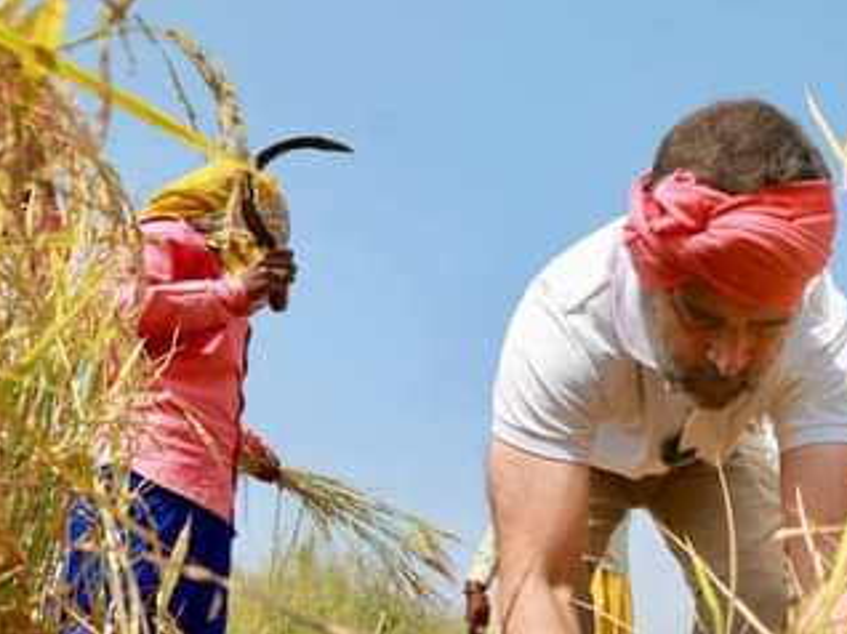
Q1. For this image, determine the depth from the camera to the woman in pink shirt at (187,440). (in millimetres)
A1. I'd say 3604mm.

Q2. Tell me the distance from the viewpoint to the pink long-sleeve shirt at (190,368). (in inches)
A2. About 145.8in.

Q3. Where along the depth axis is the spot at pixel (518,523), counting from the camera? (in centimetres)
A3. It's 287.9cm away.

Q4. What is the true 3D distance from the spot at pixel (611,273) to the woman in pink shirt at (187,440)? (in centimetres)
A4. 116.6cm

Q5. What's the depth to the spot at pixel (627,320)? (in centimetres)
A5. Its depth is about 298.6cm.

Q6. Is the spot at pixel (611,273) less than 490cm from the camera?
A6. yes

